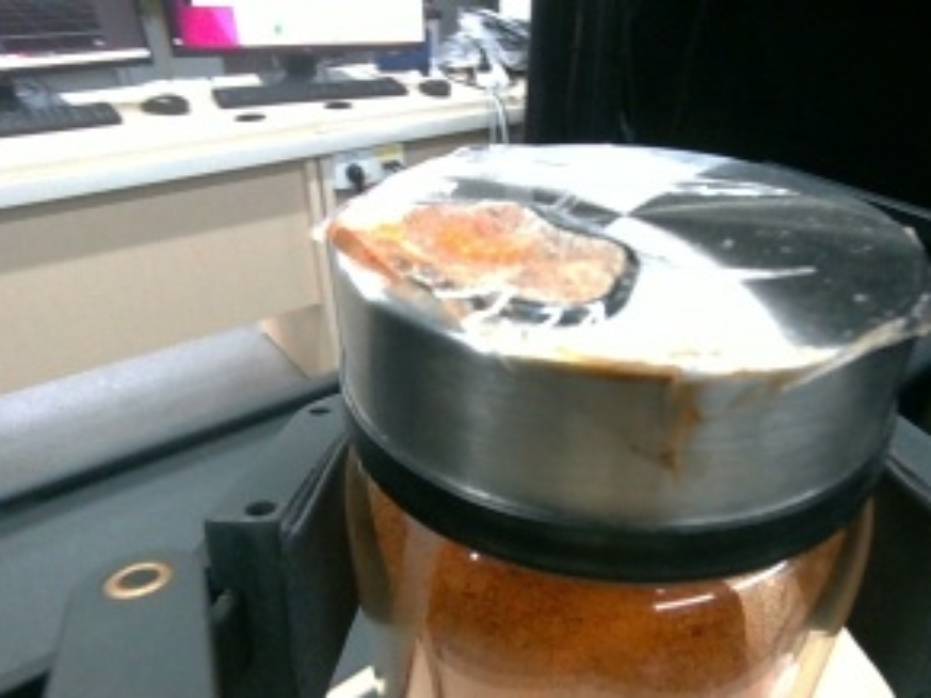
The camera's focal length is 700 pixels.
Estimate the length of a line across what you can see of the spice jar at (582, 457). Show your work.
True size ≈ 4.9 cm
Edges: (356, 457), (881, 457)
Size in the image = 881 − 356 = 525 px
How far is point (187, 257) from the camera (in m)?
1.396
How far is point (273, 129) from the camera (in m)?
1.445
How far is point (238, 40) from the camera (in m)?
1.627
